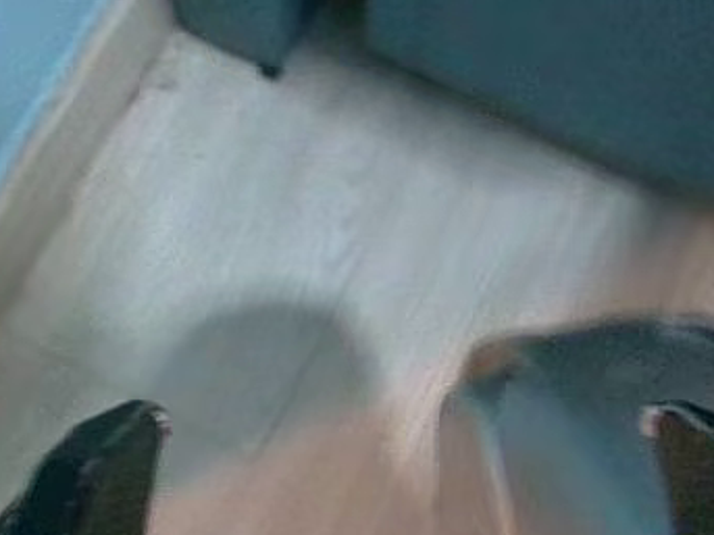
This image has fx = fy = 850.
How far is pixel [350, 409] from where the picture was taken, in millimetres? Depth: 514 mm.
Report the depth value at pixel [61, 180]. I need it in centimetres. It's 53.5 cm away.
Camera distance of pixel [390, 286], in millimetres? Roughly 535 mm from the viewpoint.
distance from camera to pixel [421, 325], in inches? Around 20.8 in.
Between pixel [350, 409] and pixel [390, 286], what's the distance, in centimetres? Estimated: 8.1 cm.
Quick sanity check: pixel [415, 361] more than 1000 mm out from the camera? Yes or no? no
